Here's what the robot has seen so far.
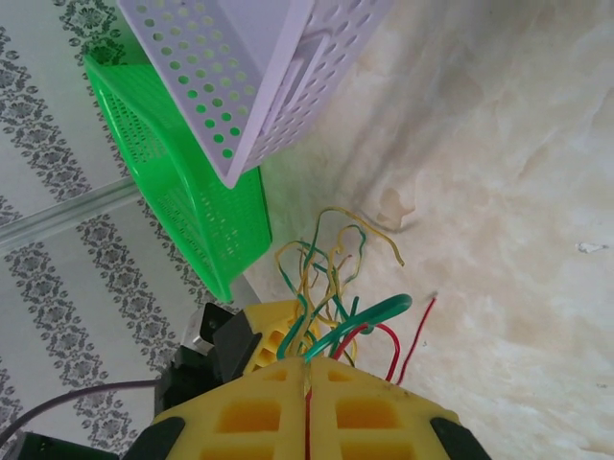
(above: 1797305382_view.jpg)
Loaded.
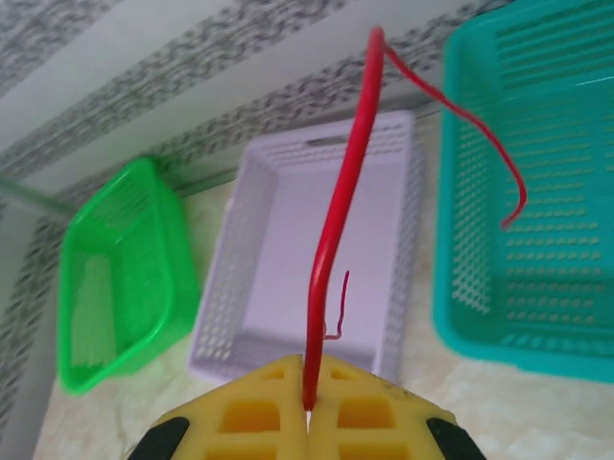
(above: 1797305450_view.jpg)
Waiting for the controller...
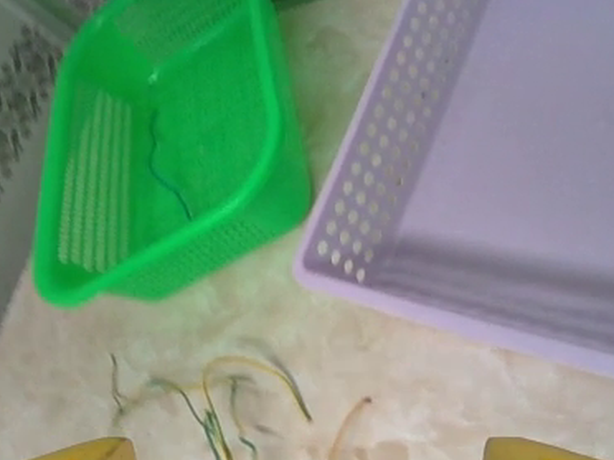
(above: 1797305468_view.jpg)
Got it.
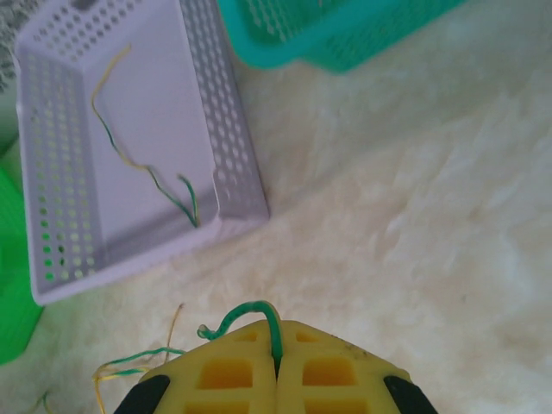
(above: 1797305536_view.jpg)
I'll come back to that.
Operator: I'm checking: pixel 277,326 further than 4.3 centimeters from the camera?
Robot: Yes.
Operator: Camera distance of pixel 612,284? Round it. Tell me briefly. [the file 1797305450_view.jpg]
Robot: Around 34 centimeters.
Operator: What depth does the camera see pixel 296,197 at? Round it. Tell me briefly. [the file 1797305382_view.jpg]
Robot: 40 centimeters or so.
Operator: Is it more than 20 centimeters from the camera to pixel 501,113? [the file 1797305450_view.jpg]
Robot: Yes.
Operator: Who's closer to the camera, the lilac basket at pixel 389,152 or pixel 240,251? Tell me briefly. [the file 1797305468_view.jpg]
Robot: The lilac basket at pixel 389,152 sits closer.
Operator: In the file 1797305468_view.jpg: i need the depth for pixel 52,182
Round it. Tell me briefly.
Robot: Pixel 52,182 sits about 61 centimeters away.
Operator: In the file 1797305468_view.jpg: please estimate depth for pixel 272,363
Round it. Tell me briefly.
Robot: Maybe 49 centimeters.
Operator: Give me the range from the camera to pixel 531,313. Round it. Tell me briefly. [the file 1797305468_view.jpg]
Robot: The depth is 39 centimeters.
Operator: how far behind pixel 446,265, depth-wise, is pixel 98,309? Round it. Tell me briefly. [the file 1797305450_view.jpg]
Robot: About 37 centimeters.
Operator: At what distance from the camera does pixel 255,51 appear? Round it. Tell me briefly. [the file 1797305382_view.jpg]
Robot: Its depth is about 32 centimeters.
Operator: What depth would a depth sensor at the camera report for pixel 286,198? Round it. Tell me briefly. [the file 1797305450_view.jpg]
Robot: About 59 centimeters.
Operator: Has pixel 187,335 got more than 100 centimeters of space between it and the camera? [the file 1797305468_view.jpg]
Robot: No.
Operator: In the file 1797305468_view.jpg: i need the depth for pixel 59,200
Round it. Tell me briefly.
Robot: Maybe 60 centimeters.
